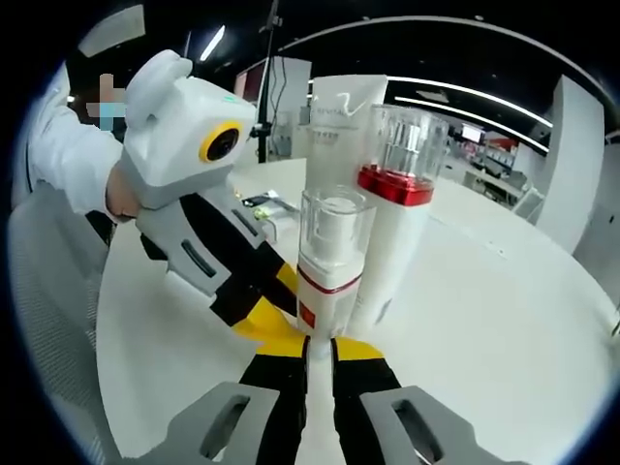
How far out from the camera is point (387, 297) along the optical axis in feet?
0.443

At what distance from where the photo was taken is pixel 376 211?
10.4 centimetres

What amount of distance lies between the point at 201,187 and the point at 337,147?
0.091 meters

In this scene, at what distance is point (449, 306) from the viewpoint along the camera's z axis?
190 mm

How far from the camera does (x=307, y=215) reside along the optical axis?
0.283 feet

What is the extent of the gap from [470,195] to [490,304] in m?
0.638

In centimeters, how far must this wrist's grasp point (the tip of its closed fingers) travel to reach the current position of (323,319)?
3.0

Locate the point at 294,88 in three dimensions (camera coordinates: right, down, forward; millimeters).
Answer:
(-623, -3380, 3556)

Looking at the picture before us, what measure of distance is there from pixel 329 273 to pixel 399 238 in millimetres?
44

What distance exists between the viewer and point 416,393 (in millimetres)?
48

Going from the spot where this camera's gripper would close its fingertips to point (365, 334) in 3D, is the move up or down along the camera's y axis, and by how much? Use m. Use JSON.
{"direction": "down", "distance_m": 0.024}

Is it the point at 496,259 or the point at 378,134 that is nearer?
the point at 378,134

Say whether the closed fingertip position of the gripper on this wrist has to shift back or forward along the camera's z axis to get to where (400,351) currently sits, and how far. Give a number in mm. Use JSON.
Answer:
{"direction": "forward", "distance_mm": 20}

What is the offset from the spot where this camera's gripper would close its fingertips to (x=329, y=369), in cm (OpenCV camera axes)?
(-0.6, 4.1, 0.5)

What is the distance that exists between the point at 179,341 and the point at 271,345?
0.112 m

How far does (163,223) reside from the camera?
8.7 cm

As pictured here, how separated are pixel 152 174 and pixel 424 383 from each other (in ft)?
0.731

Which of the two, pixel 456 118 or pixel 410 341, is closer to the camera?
pixel 410 341

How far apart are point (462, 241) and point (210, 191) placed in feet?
1.288

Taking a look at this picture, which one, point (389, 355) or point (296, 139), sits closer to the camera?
point (389, 355)

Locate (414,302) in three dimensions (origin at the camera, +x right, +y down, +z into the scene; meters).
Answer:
(0.097, 0.065, 0.195)

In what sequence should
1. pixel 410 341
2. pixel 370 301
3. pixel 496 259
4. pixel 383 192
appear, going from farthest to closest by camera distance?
pixel 496 259, pixel 410 341, pixel 370 301, pixel 383 192

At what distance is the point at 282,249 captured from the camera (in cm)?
25.3

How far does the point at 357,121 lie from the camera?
0.344 feet

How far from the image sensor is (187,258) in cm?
9.5

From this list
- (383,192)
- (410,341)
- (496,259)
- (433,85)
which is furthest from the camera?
(433,85)

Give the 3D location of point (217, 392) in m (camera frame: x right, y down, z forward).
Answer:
(-0.035, 0.050, 0.047)
